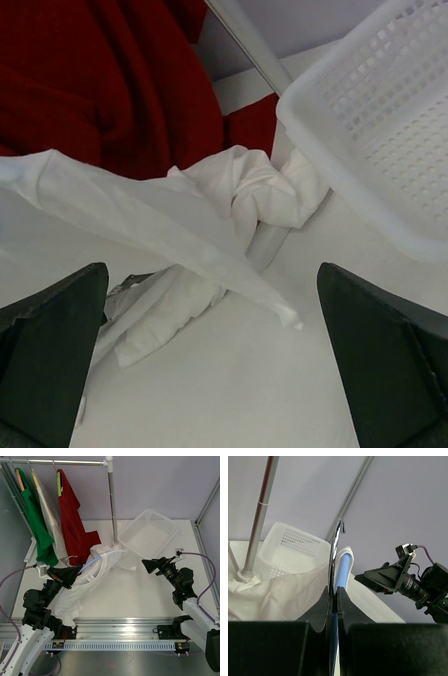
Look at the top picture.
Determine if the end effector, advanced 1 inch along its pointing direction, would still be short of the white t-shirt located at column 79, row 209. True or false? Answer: True
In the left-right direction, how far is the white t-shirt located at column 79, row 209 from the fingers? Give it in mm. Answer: Left 74 millimetres
